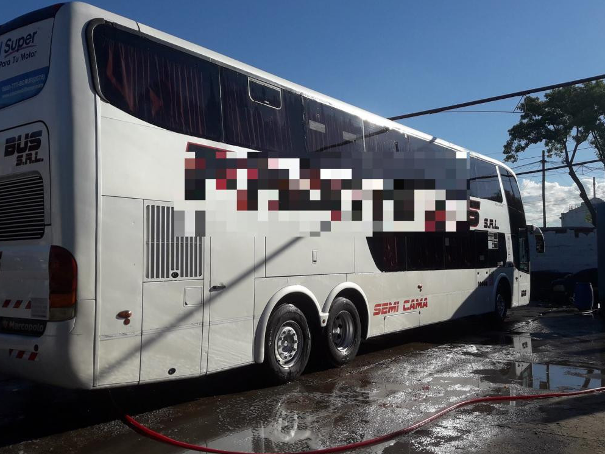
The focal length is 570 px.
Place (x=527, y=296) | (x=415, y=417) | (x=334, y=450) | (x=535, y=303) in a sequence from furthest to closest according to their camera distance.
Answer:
(x=535, y=303)
(x=527, y=296)
(x=415, y=417)
(x=334, y=450)

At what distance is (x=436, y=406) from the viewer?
21.1 feet

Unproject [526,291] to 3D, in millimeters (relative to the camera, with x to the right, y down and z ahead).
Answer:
(6262, 1808, 15919)

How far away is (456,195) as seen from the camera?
439 inches

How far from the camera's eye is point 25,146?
5.46 meters

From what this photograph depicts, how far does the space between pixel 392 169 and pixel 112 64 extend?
503 cm

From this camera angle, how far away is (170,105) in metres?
6.05

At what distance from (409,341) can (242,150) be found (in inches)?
253

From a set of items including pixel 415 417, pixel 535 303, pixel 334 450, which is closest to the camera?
pixel 334 450

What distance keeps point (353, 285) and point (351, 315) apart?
0.51 meters

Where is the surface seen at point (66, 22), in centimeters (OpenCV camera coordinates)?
(-219, -189, 534)

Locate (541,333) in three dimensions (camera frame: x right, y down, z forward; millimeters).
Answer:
(5387, 2398, 12783)

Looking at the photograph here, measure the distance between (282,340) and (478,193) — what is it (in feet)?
22.9

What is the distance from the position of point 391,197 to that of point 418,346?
334 cm

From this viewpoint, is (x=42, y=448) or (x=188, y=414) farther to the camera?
(x=188, y=414)

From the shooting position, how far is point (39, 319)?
5.16 meters

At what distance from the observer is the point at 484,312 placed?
517 inches

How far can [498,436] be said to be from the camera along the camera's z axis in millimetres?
5369

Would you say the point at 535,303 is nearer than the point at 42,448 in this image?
No

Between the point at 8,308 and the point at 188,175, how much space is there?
2163mm

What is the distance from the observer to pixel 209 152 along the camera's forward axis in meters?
6.46

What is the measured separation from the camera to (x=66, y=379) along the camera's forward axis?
5.03 meters
